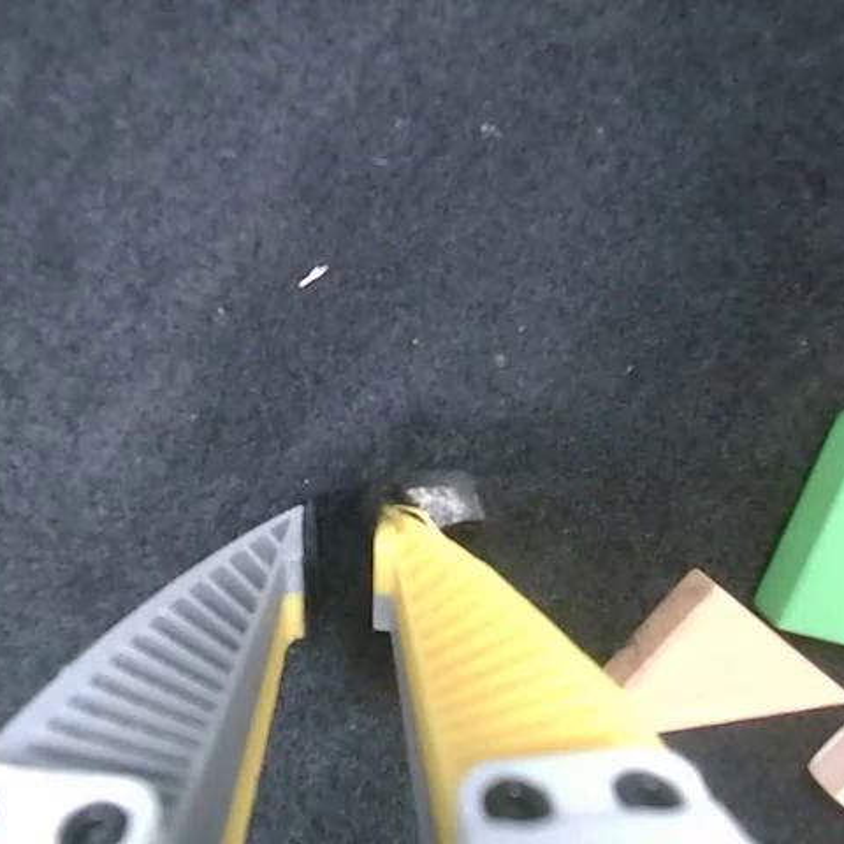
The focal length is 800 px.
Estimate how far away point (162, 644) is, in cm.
9.5
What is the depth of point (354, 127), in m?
0.110
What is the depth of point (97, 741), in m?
0.082
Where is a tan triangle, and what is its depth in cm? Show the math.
Position in the image: (714, 660)
Edge pixels: (689, 728), (772, 630)
Apparent size = sqrt((772 - 689)^2 + (728 - 630)^2) = 128 px
Actual size ≈ 2.1 cm
Depth = focal length * actual size / apparent size = 800 * 2.1 / 128 = 13.1 cm
